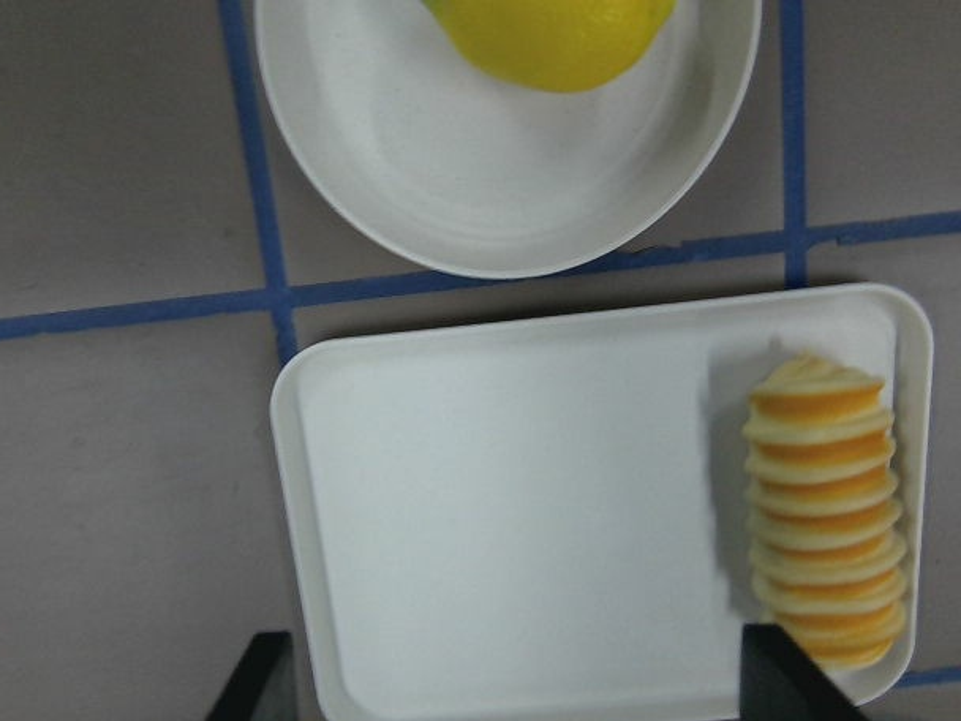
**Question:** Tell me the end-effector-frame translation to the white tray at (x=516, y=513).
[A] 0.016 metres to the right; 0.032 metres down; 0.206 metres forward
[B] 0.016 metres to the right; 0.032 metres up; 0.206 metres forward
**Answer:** [A]

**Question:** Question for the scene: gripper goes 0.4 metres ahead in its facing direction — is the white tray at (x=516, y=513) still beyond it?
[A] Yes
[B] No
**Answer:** [B]

